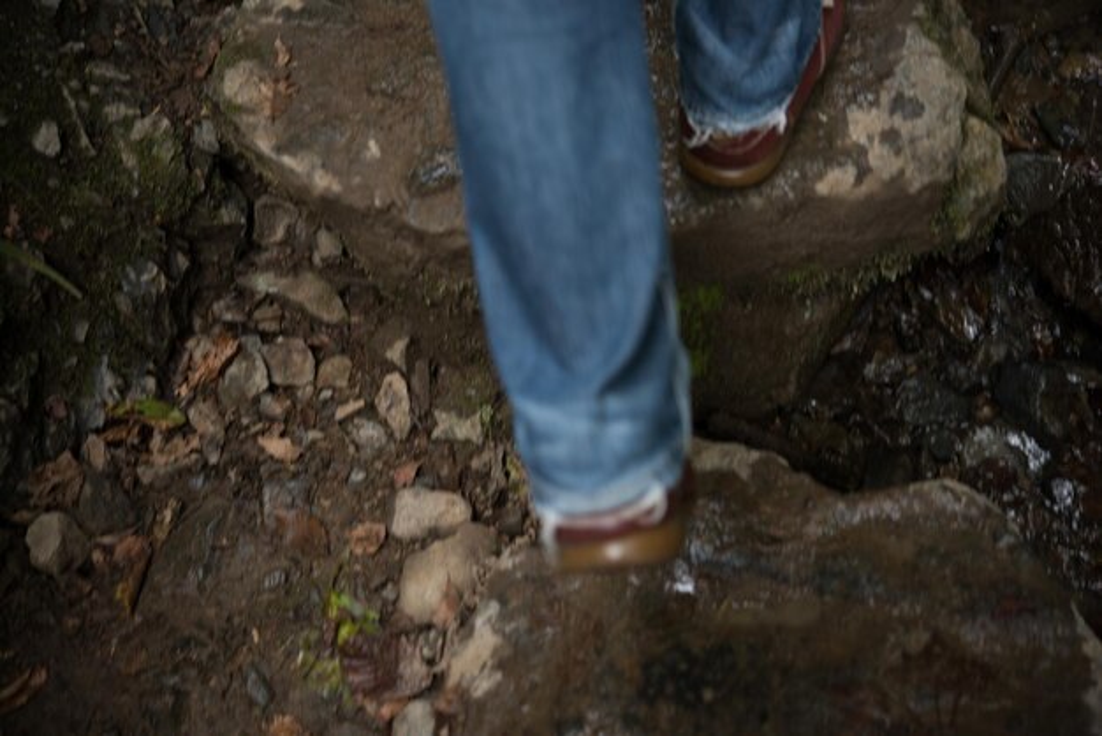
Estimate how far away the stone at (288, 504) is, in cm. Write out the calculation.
Edges: (274, 479), (274, 527)
Real size: about 10.9 cm
Size in the image = 527 - 479 = 48 px
Focal length: about 1100 px
Depth = focal length * real size / size in the image = 1100 * 10.9 / 48 = 249.8 cm
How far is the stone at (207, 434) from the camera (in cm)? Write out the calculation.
Edges: (194, 401), (219, 458)
Real size: about 14.6 cm
Size in the image = sqrt((219 - 194)^2 + (458 - 401)^2) = 62 px
Depth = focal length * real size / size in the image = 1100 * 14.6 / 62 = 259.0 cm
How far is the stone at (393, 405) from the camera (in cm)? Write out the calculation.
Edges: (389, 372), (401, 440)
Real size: about 16.2 cm
Size in the image = sqrt((401 - 389)^2 + (440 - 372)^2) = 69 px
Depth = focal length * real size / size in the image = 1100 * 16.2 / 69 = 258.3 cm
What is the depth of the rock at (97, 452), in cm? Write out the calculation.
Edges: (96, 434), (96, 471)
Real size: about 8.3 cm
Size in the image = 471 - 434 = 37 px
Depth = focal length * real size / size in the image = 1100 * 8.3 / 37 = 246.8 cm
